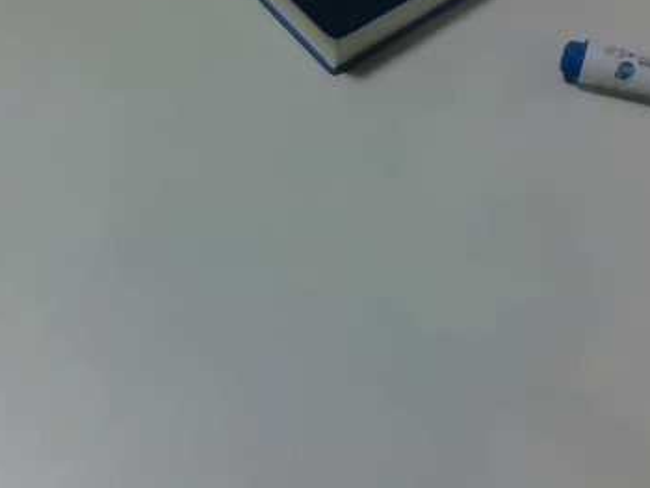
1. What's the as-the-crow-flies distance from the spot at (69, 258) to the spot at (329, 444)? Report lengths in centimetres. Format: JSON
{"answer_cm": 11.6}
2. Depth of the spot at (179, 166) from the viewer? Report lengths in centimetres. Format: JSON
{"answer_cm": 42.3}
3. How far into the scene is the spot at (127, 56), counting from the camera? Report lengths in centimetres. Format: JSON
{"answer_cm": 45.1}
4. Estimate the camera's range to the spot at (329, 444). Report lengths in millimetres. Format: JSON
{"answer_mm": 366}
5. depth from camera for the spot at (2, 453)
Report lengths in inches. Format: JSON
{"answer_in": 14.3}
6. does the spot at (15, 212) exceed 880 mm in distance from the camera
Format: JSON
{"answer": false}
